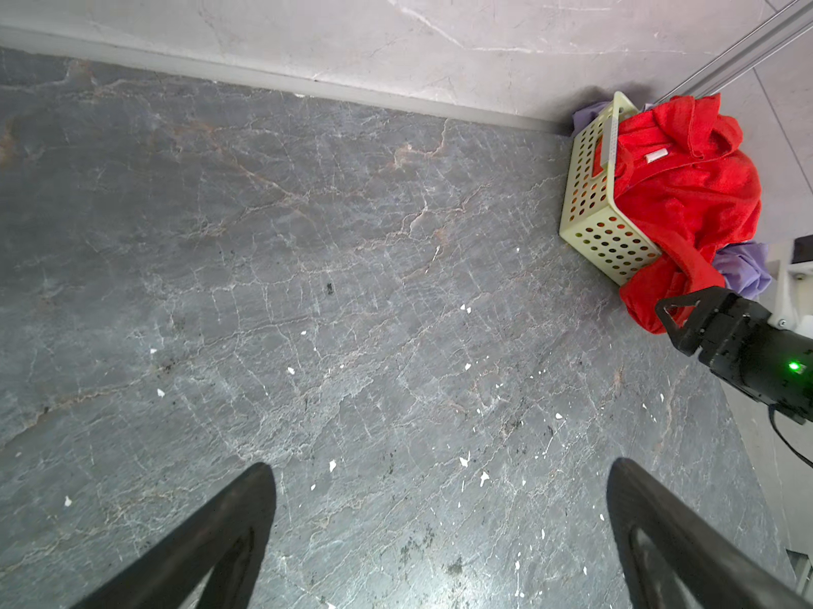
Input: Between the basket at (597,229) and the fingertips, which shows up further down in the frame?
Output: The fingertips.
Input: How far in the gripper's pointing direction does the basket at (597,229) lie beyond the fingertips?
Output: 34.9 cm forward.
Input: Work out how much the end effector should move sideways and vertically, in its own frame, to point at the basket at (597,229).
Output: 19.7 cm right, then 3.5 cm down.
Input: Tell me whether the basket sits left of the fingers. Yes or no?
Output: no
